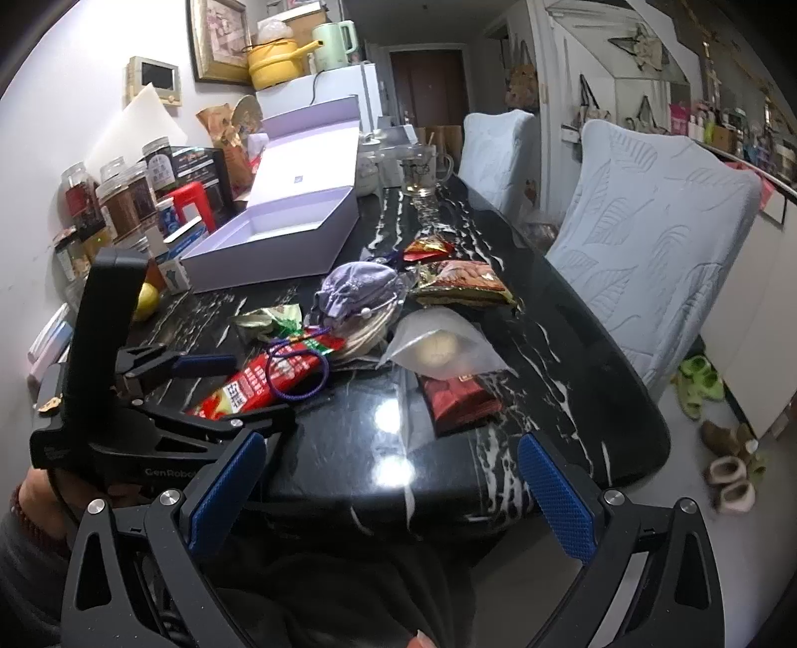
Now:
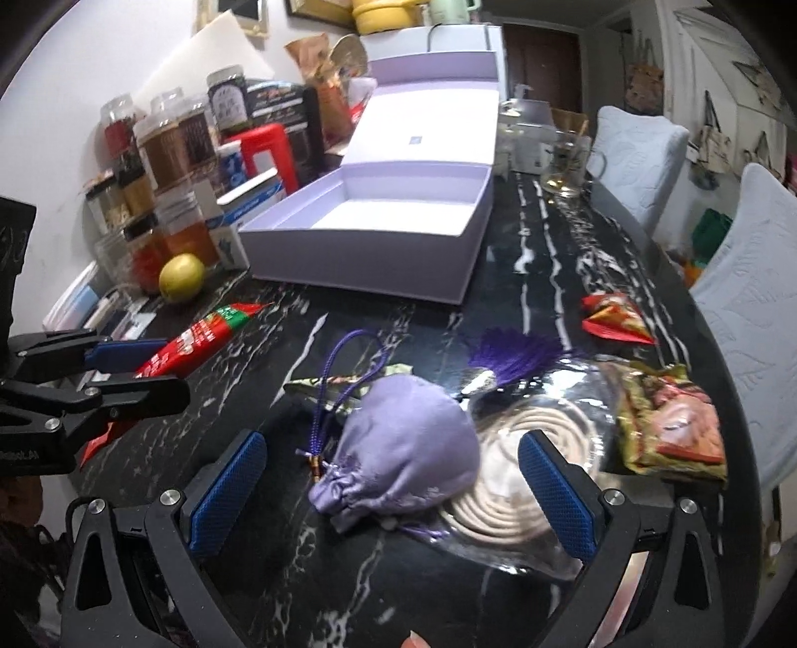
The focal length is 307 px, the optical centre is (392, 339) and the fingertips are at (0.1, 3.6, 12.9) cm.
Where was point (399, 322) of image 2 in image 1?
[290, 289]
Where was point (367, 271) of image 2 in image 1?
[268, 266]
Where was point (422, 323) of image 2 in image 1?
[305, 287]
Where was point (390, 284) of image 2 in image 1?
[284, 272]
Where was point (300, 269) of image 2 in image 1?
[225, 277]
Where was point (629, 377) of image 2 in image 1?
[422, 268]
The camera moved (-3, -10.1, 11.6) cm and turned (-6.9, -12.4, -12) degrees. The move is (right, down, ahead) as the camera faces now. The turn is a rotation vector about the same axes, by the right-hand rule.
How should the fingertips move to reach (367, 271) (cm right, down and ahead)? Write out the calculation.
Same point in image 1: (268, 266)
Lens distortion: too large to triangulate
Depth: about 24.5 cm
Right of the camera: about -2.0 cm
Down from the camera: about -5.6 cm
Offset = (right, down, depth) - fingertips = (-2.0, -5.6, 24.5) - (0.1, 3.6, 12.9) = (-2.1, -9.2, 11.6) cm
Is that point where the fingertips would close? no
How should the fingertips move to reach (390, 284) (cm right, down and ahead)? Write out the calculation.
Same point in image 1: (284, 272)
Lens distortion: too large to triangulate
Depth: about 24.6 cm
Right of the camera = (x - centre x) * depth / focal length = (390 - 392) * 24.6 / 307 = -0.2 cm
Down from the camera = (y - centre y) * depth / focal length = (284 - 339) * 24.6 / 307 = -4.4 cm
Offset = (right, down, depth) - fingertips = (-0.2, -4.4, 24.6) - (0.1, 3.6, 12.9) = (-0.3, -8.0, 11.7) cm
Is that point where the fingertips would close? no
